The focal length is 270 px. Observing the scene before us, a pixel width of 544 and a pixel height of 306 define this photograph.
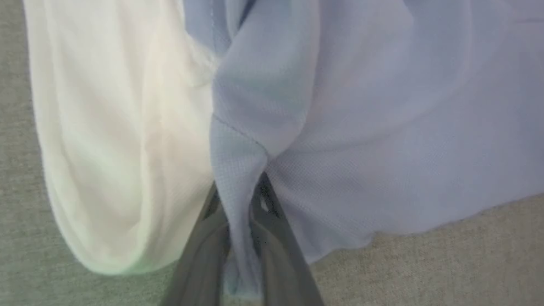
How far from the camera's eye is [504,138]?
0.487 feet

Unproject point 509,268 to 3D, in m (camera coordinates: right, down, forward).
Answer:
(0.130, 0.063, 0.156)

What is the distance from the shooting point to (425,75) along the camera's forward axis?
5.15 inches

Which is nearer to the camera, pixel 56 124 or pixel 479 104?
pixel 56 124

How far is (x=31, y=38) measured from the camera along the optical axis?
0.09 meters

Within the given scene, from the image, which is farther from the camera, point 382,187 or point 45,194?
point 382,187

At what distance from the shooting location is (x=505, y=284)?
15.6 centimetres

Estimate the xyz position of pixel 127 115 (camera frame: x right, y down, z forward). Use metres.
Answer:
(-0.054, -0.014, 0.097)

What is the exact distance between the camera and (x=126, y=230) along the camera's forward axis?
95 mm

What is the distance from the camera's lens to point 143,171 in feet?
0.31

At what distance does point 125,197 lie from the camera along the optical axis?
0.316 ft

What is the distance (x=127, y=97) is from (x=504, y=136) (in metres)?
0.18

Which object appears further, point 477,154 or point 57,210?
point 477,154

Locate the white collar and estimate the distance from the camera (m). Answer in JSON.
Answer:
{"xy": [110, 111], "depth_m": 0.096}

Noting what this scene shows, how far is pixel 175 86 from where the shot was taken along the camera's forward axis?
9.7cm

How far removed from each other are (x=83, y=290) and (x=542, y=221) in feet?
0.77

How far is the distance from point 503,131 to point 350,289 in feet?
0.38

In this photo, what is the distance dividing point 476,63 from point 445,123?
0.128 ft
